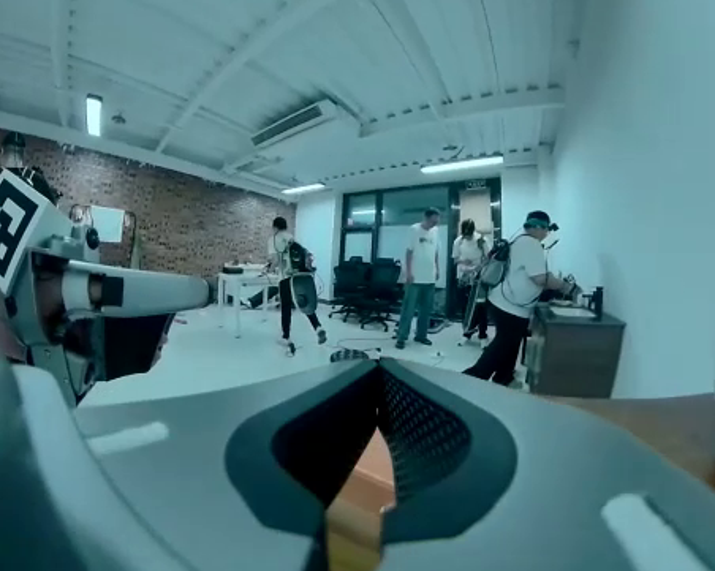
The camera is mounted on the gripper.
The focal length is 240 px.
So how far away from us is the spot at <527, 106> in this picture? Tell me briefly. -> 1.64m or so.
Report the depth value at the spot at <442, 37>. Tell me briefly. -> About 1.24m from the camera.
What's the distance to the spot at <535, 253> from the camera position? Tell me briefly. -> Maybe 1.45m.
